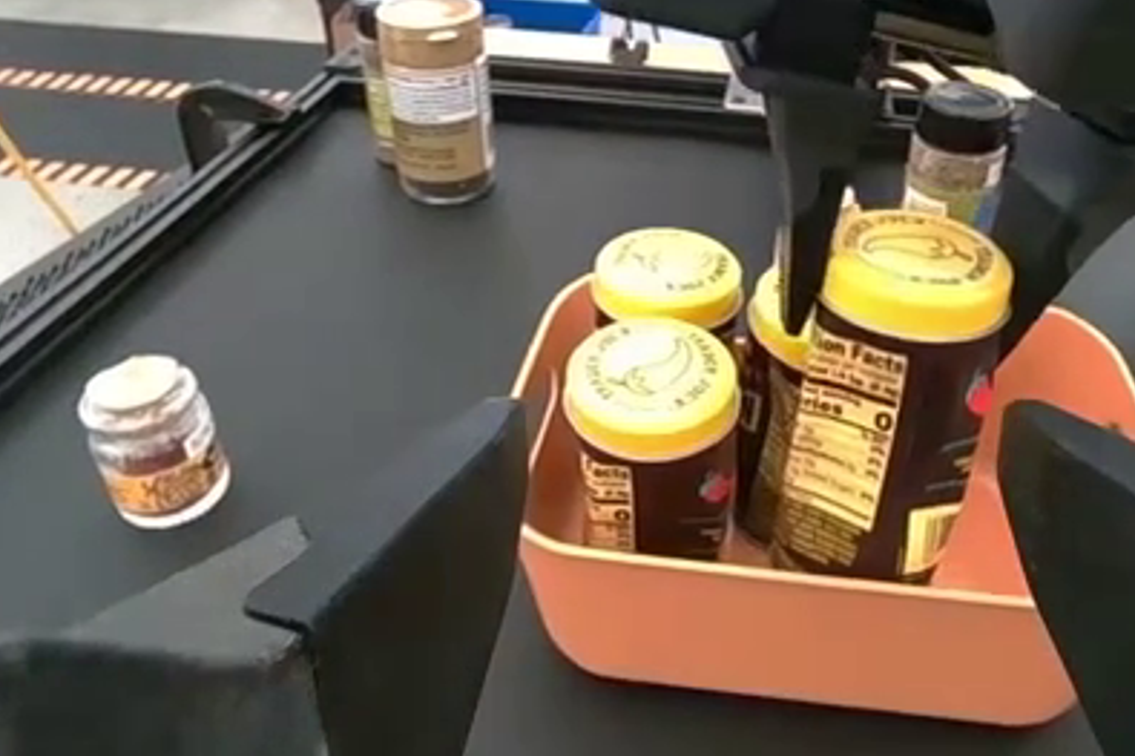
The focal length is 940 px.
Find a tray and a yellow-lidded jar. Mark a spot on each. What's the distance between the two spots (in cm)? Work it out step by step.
Tray: pixel (737, 628), depth ≈ 26.0 cm
Yellow-lidded jar: pixel (653, 380), depth ≈ 26.0 cm
Gap across the image ≈ 7.3 cm
Depth gap = 26.0 − 26.0 = 0.0 cm
Total distance = √(gap across the image² + depth gap²) = √(7.3² + 0.0²) = 7.3 cm
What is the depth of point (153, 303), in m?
0.470
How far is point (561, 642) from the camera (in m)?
0.289
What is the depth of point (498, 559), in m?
0.094
